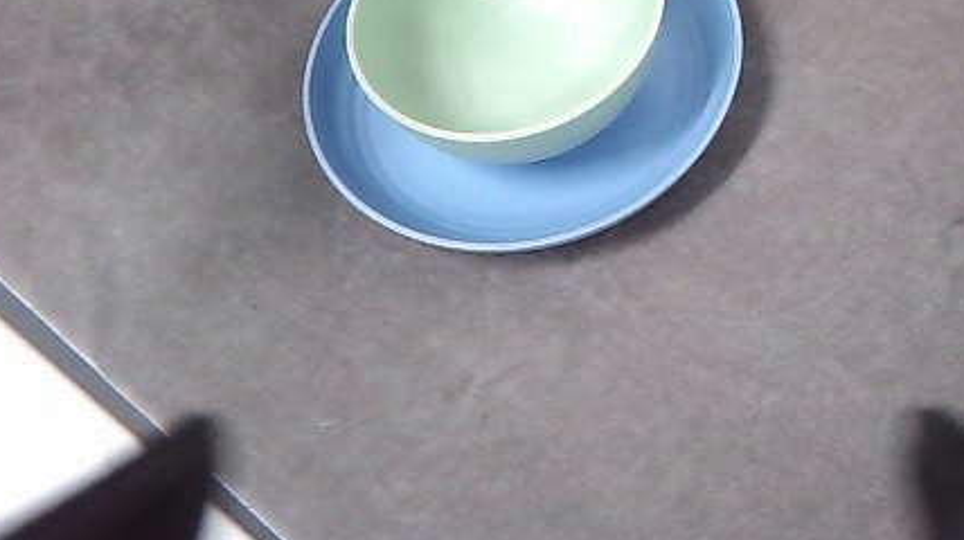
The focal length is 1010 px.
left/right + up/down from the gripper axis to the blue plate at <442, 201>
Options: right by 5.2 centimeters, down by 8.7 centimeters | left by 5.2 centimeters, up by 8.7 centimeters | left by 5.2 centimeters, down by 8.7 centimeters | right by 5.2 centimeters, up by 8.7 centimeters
left by 5.2 centimeters, down by 8.7 centimeters
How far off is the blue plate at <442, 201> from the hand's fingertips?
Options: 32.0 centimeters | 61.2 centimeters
32.0 centimeters
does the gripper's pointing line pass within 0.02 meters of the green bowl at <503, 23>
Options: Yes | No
No
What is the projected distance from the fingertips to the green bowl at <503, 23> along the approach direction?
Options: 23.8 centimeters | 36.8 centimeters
36.8 centimeters
